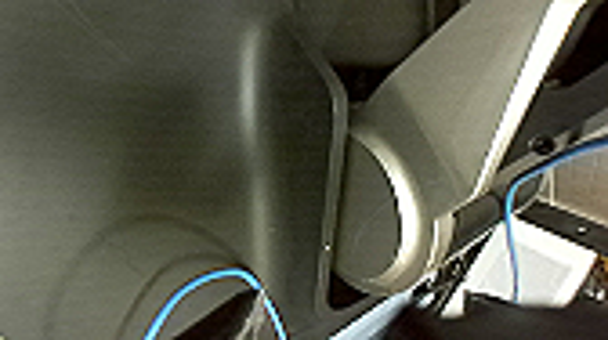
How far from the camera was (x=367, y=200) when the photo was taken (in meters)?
0.197

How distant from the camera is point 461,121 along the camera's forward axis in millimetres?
154

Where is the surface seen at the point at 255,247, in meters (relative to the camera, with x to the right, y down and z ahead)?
(-0.032, 0.049, 0.230)

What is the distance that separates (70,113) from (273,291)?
6.86 inches

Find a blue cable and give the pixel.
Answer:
(512, 200)

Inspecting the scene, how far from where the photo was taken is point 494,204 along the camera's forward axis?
21.8cm

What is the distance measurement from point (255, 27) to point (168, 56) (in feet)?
0.170

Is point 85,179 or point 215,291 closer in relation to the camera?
point 85,179

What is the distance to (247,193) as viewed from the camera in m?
0.215

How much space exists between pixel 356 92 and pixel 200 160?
0.160m

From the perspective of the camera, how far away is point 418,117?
0.168m

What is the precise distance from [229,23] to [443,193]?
5.69 inches

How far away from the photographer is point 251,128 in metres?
0.202

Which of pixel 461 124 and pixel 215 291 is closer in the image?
pixel 461 124

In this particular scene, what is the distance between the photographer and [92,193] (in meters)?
0.158

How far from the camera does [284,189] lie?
0.708 ft

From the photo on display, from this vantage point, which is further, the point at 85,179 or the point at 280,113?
the point at 280,113

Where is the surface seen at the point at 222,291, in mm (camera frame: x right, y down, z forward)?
(-52, 76, 219)
